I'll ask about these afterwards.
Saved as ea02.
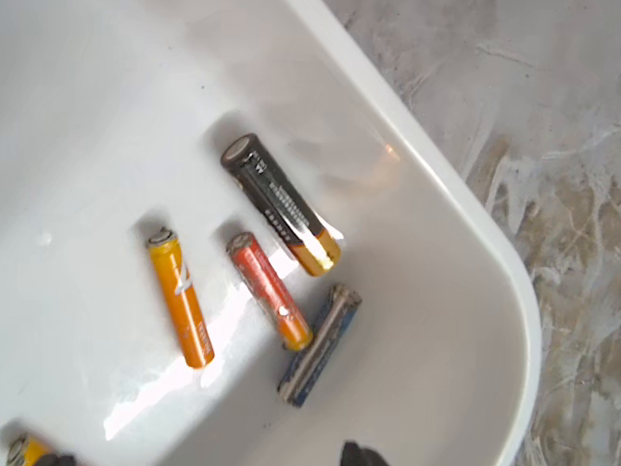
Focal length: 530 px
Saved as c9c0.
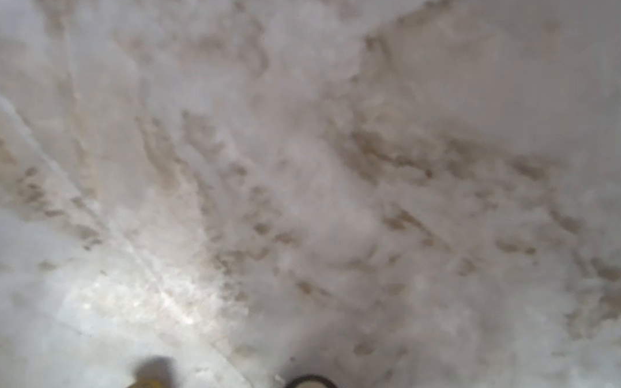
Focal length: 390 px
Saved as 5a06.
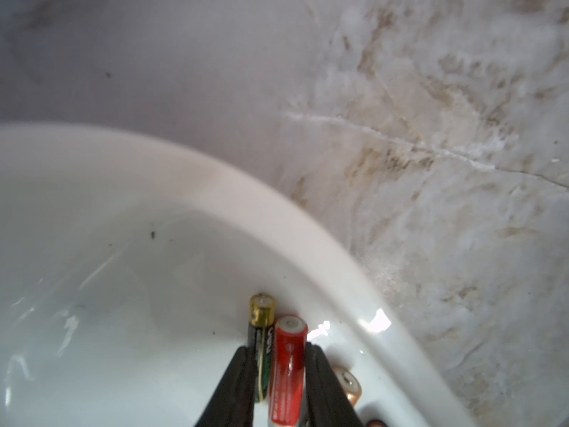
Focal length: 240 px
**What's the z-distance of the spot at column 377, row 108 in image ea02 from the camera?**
11.4 cm

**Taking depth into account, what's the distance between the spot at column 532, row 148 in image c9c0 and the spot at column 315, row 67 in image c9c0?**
4.6 cm

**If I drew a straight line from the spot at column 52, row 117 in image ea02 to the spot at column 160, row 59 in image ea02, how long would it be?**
3.6 cm

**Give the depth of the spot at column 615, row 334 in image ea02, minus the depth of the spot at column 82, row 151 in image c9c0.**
20.1 cm

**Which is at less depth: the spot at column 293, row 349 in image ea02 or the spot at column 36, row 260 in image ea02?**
the spot at column 36, row 260 in image ea02

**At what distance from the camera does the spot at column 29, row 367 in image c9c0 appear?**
9.4 cm

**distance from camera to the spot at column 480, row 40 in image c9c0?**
7.3 cm

